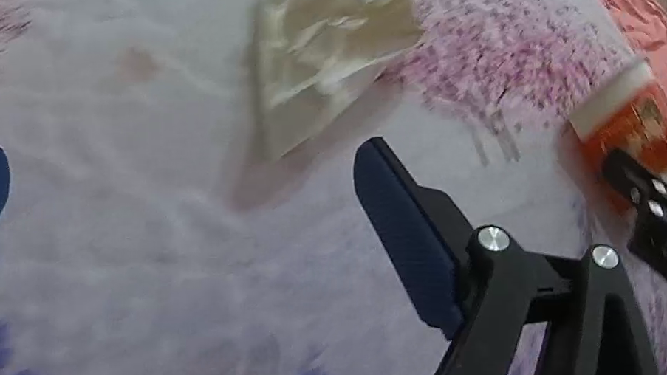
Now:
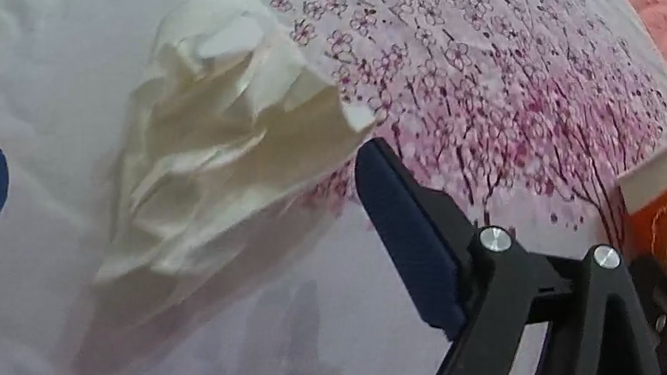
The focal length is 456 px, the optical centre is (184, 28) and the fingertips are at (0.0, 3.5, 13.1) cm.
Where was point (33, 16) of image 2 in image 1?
out of view
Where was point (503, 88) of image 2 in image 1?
[502, 36]
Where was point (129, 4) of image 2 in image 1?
out of view
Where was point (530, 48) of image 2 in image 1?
[520, 15]
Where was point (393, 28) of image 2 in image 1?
out of view
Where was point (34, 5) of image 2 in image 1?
out of view
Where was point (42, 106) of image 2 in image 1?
[178, 16]
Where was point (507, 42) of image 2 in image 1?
[502, 8]
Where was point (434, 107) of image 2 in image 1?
[454, 41]
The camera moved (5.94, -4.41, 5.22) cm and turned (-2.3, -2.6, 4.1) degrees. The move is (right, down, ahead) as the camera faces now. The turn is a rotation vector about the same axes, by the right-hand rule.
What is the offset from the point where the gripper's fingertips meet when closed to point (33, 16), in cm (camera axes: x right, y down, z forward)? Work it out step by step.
Match in image 1: out of view, so can't triangulate
Depth ≈ 19.2 cm
Right of the camera ≈ -6.6 cm
Down from the camera ≈ -0.5 cm
Offset = (right, down, depth) - fingertips = (-6.6, -0.5, 19.2) - (0.0, 3.5, 13.1) = (-6.6, -4.0, 6.1) cm
Between the fingers? no
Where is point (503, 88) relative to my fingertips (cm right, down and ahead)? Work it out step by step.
Match in image 1: (502, 36)
Lens distortion: too large to triangulate
Depth ≈ 16.4 cm
Right of the camera ≈ 14.1 cm
Down from the camera ≈ 2.6 cm
Offset = (right, down, depth) - fingertips = (14.1, 2.6, 16.4) - (0.0, 3.5, 13.1) = (14.1, -0.9, 3.3) cm
Between the fingers? no
